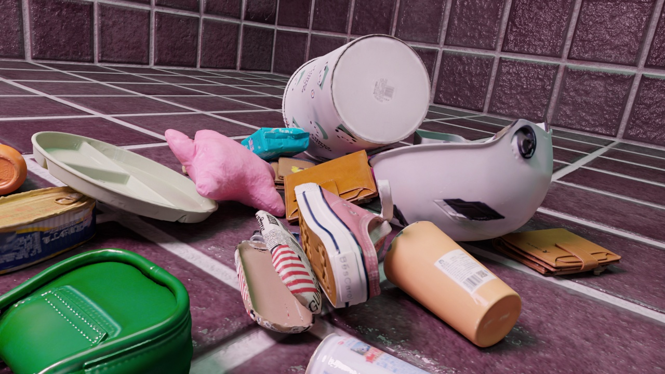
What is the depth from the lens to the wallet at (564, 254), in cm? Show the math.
Opposite edges: (493, 240), (620, 258)
Real size across the view ≈ 17.6 cm
Size in the image = √((620 - 493)² + (258 - 240)²) = 128 px
Focal length ≈ 480 px
Distance from the camera = focal length · real size / size in the image = 480 · 17.6 / 128 = 66.0 cm
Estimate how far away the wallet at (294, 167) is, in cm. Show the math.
Opposite edges: (276, 188), (312, 161)
Real size across the view ≈ 8.0 cm
Size in the image = √((312 - 276)² + (188 - 161)²) = 45 px
Distance from the camera = focal length · real size / size in the image = 480 · 8.0 / 45 = 85.3 cm
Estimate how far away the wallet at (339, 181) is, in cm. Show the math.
Opposite edges: (284, 200), (373, 173)
Real size across the view ≈ 13.2 cm
Size in the image = √((373 - 284)² + (200 - 173)²) = 93 px
Distance from the camera = focal length · real size / size in the image = 480 · 13.2 / 93 = 68.1 cm
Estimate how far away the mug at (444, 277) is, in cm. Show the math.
Opposite edges: (394, 238), (508, 332)
Real size across the view ≈ 14.5 cm
Size in the image = √((508 - 394)² + (332 - 238)²) = 148 px
Distance from the camera = focal length · real size / size in the image = 480 · 14.5 / 148 = 47.0 cm
